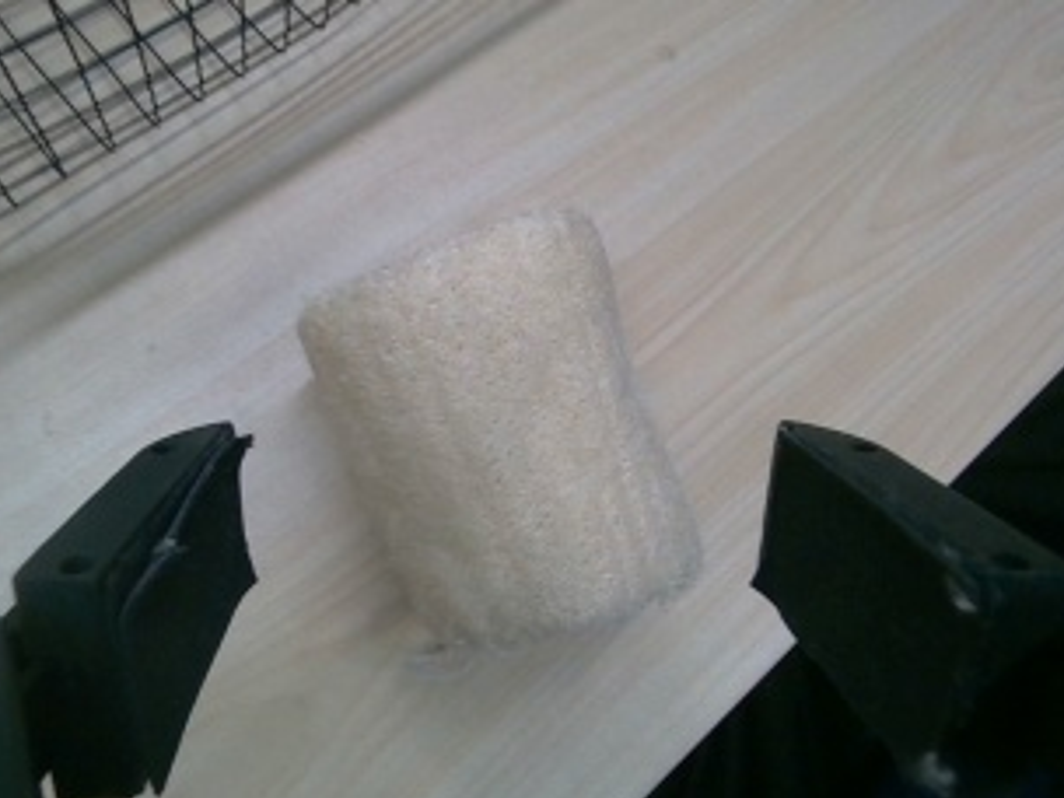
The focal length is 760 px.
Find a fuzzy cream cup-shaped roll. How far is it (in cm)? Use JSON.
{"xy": [509, 467], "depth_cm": 13.3}
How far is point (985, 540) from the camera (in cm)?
7.0
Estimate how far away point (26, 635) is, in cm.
6.6
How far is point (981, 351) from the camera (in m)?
0.23
